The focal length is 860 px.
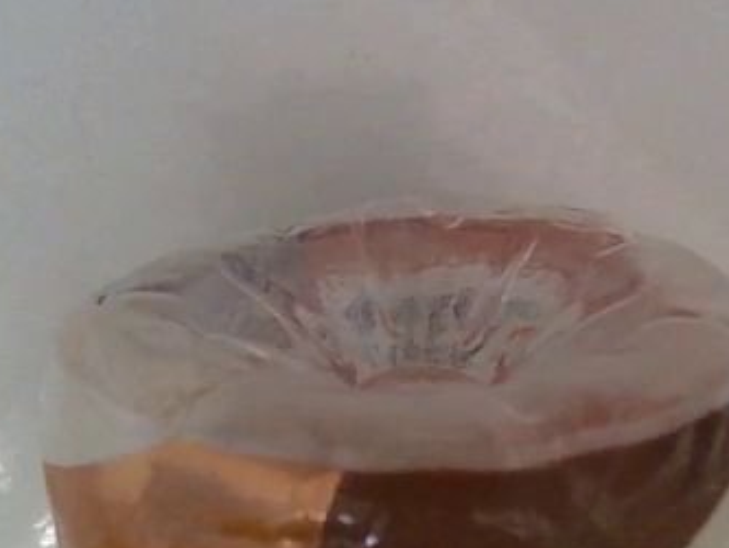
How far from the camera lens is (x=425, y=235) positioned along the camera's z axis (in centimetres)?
10.8

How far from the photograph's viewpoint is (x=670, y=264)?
0.376ft

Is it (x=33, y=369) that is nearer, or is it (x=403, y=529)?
(x=403, y=529)

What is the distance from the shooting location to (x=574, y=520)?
0.062 metres

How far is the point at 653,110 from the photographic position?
0.371 ft

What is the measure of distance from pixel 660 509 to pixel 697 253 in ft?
0.199

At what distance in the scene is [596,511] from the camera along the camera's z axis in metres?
0.062

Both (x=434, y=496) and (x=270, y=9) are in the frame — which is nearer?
(x=434, y=496)

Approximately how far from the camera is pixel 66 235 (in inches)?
4.40

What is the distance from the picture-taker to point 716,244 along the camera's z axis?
0.116 meters

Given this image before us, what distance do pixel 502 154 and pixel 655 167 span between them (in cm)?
2.1

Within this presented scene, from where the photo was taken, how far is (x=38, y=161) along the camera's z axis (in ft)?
0.362

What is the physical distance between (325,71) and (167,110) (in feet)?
0.067

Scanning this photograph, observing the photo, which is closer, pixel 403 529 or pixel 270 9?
pixel 403 529

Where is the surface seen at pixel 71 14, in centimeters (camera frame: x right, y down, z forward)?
(-3.6, -3.2, 10.8)

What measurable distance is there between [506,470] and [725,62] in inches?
2.95

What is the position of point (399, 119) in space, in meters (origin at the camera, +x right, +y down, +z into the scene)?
(0.005, -0.020, 0.112)

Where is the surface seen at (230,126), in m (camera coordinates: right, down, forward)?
(-0.017, -0.019, 0.111)

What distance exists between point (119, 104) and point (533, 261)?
2.18 inches

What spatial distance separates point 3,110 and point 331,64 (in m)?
0.041

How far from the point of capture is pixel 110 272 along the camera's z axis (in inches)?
4.43
